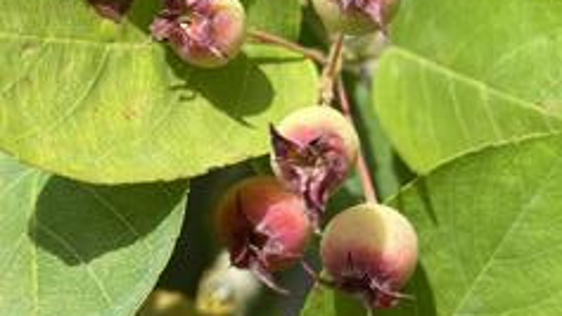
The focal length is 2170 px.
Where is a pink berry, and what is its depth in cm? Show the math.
Position in the image: (262, 226)
Edge pixels: (247, 179), (278, 291)
Apparent size = √((278 - 247)² + (291 - 179)²) = 116 px
Physical size ≈ 1.2 cm
Depth = focal length · physical size / apparent size = 2170 · 1.2 / 116 = 22.4 cm
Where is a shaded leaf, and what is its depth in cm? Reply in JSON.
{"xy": [20, 288], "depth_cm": 21.9}
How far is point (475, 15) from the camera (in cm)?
23.1
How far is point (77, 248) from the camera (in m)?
0.219
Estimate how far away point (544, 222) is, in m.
0.219
